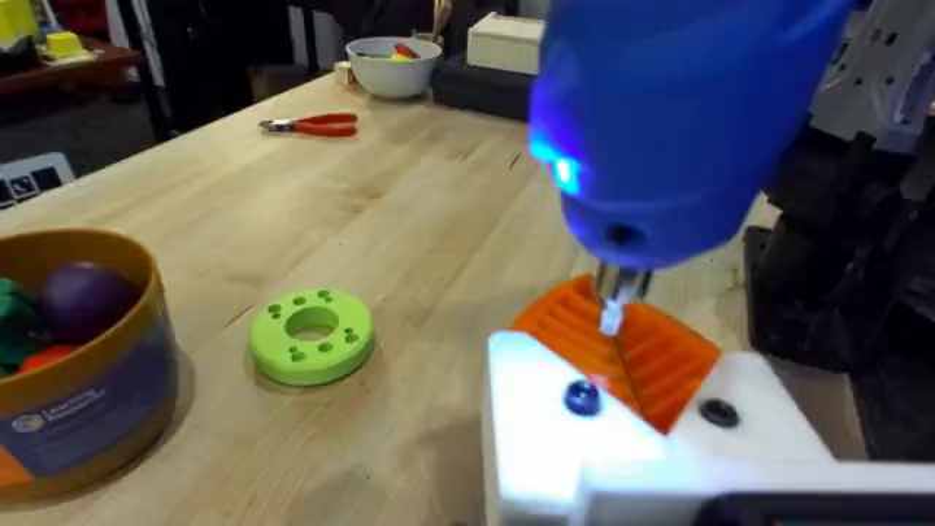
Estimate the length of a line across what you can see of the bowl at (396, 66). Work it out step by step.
True size ≈ 13.0 cm
Opposite edges: (351, 67), (434, 67)
Apparent size = 434 - 351 = 83 px
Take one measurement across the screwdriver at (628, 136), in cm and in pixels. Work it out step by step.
True size ≈ 4.0 cm
Opposite edges: (528, 136), (794, 136)
Apparent size = 794 - 528 = 266 px
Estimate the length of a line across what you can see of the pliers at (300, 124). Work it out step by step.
True size ≈ 13.1 cm
Opposite edges: (260, 124), (357, 124)
Apparent size = 357 - 260 = 97 px
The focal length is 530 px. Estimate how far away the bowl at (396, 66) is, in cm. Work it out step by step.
Depth = focal length × true size / apparent size = 530 × 13.0 / 83 = 83.0 cm
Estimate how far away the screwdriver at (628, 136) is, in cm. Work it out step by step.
Depth = focal length × true size / apparent size = 530 × 4.0 / 266 = 8.0 cm
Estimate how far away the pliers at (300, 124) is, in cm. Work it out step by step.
Depth = focal length × true size / apparent size = 530 × 13.1 / 97 = 71.6 cm
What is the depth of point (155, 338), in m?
0.297
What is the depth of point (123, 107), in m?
3.243
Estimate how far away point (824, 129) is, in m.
0.369
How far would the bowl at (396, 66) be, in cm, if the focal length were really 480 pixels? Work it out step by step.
Depth = focal length × true size / apparent size = 480 × 13.0 / 83 = 75.2 cm
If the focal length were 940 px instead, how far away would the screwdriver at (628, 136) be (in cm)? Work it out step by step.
Depth = focal length × true size / apparent size = 940 × 4.0 / 266 = 14.1 cm
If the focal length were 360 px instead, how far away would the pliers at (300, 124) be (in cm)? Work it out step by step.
Depth = focal length × true size / apparent size = 360 × 13.1 / 97 = 48.6 cm
